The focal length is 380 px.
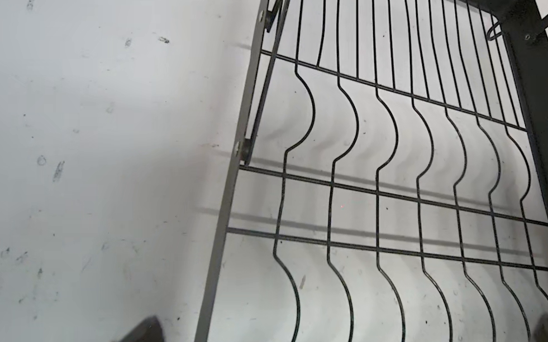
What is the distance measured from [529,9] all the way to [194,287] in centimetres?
39.7

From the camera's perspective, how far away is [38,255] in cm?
23.4

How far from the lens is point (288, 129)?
28.9cm

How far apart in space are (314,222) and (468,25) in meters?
0.296

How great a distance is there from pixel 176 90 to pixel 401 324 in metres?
0.216

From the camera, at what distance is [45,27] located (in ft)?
0.909

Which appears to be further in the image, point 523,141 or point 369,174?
point 523,141

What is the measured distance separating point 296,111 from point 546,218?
24.0cm

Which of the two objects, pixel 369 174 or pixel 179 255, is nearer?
pixel 179 255

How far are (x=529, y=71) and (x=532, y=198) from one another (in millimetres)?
124

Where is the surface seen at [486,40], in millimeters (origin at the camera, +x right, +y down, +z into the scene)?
(244, -139, 382)

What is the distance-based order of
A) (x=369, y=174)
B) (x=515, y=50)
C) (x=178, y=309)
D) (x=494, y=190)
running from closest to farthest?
(x=178, y=309), (x=369, y=174), (x=494, y=190), (x=515, y=50)

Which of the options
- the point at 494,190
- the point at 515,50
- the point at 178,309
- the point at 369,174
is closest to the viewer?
the point at 178,309

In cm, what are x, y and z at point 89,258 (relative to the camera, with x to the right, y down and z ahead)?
(-9.7, 4.2, 23.8)

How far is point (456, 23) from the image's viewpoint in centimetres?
37.8

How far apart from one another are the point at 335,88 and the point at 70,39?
7.53 inches

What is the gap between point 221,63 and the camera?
0.980 feet

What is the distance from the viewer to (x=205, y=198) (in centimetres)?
26.1

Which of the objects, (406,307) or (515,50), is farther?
(515,50)

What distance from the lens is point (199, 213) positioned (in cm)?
25.7

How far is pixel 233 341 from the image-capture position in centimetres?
23.7

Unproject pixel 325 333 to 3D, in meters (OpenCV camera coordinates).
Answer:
(0.035, 0.092, 0.244)

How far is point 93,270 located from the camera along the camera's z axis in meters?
0.236
